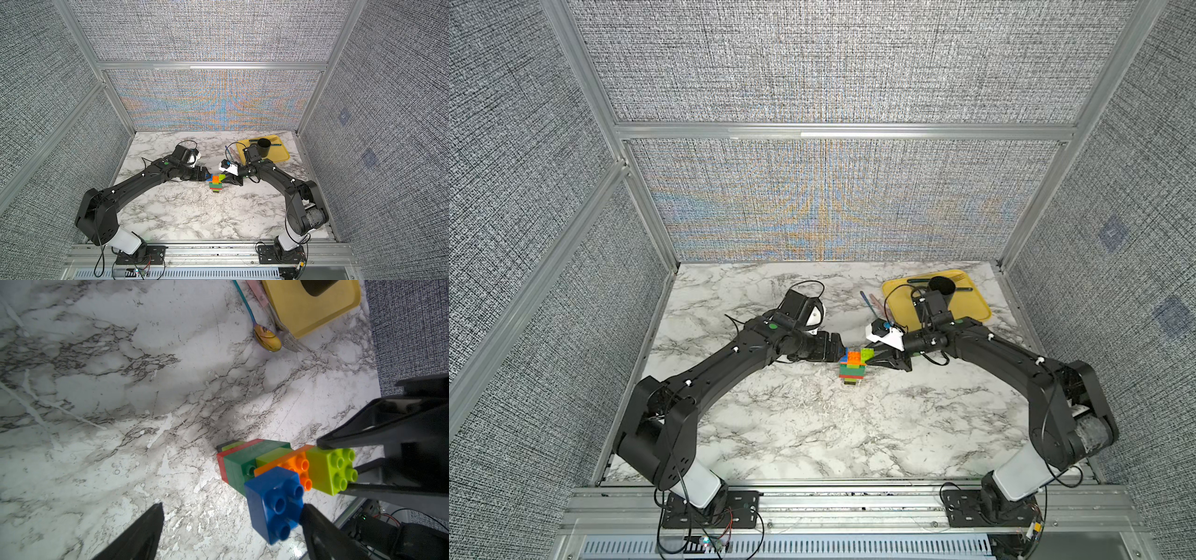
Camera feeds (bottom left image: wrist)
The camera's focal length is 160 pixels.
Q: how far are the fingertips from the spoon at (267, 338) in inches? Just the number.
9.5

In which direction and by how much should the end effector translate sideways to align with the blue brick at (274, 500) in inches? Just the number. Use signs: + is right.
0.9

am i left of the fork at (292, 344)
Yes

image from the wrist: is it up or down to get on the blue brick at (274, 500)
up

